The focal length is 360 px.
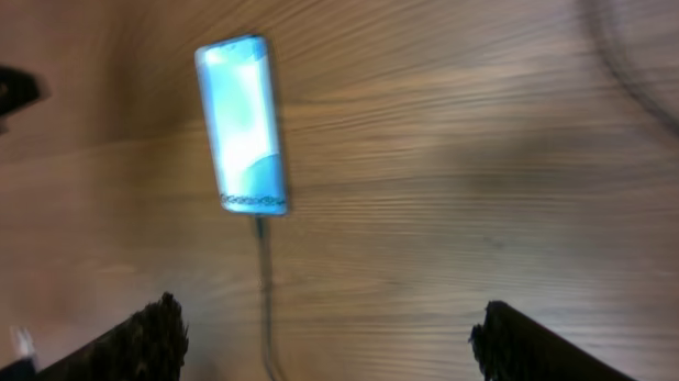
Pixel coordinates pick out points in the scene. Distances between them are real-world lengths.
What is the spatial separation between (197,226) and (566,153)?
0.359m

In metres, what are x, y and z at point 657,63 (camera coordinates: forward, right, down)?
(0.190, 0.172, -0.069)

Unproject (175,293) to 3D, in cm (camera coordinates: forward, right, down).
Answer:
(45.4, -21.0, 13.2)

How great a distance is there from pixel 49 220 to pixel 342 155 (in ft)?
1.832

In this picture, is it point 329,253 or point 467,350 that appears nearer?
point 467,350

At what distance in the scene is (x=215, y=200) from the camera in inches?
14.88

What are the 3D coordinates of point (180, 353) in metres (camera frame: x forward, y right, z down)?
(0.089, -0.040, 0.041)

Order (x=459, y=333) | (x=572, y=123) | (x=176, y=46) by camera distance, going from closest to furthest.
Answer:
(x=572, y=123) → (x=459, y=333) → (x=176, y=46)

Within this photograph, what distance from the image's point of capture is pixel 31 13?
18.16 inches

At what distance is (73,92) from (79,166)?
10.1 cm

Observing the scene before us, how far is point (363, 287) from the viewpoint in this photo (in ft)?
1.031

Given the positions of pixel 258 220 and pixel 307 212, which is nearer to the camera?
pixel 307 212

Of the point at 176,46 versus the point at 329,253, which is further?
the point at 176,46

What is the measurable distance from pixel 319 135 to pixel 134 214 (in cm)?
30.1

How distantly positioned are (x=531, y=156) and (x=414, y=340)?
0.177 meters

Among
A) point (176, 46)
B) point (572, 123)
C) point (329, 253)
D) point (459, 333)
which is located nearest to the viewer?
point (572, 123)

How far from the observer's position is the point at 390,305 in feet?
1.003

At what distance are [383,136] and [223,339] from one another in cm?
32.1

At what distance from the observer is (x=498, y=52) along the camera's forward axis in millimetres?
224

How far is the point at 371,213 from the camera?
0.293 m

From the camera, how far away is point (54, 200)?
0.555 m

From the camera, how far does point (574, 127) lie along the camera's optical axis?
0.214 meters

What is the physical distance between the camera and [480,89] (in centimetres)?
23.4
